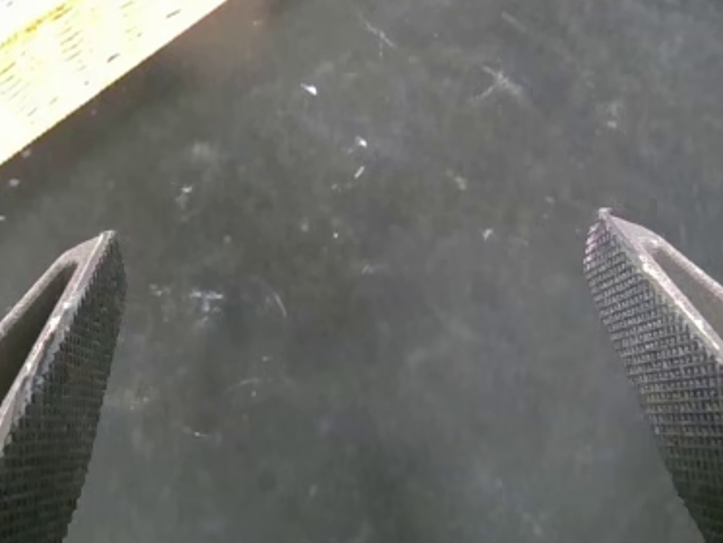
Query: depth from camera for the spot at x=458, y=503
I need it in inches.
Result: The depth is 9.8 inches.
Query: What distance is the spot at x=35, y=270 from the camera at (inches)?
Result: 10.2 inches or so.
Query: Which lies at a shorter distance from the camera: the spot at x=392, y=466 or the spot at x=464, y=82?
Result: Closer: the spot at x=392, y=466
Query: Which has the larger distance to the camera, the spot at x=706, y=367 or the spot at x=64, y=212?
Result: The spot at x=64, y=212, by depth.
Query: Say the depth of the spot at x=349, y=495. I need it in inches.
Result: It's 9.6 inches away.
Query: Compute the norm of the vector from the spot at x=35, y=270 to the spot at x=349, y=495. I need it in inches.
Result: Somewhere around 6.4 inches.
